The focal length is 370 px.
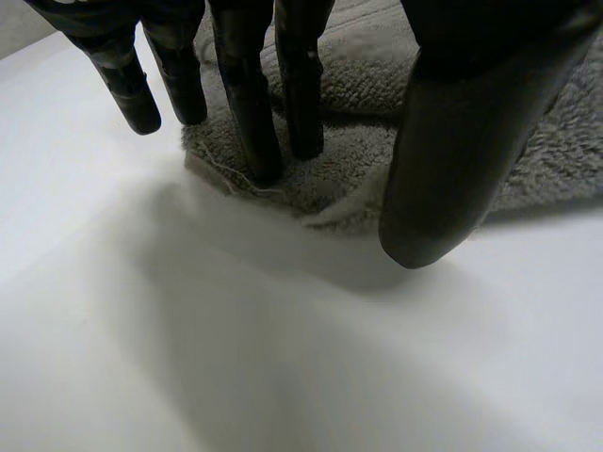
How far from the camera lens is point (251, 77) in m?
0.143

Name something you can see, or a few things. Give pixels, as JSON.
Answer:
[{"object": "towel", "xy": [527, 159]}]
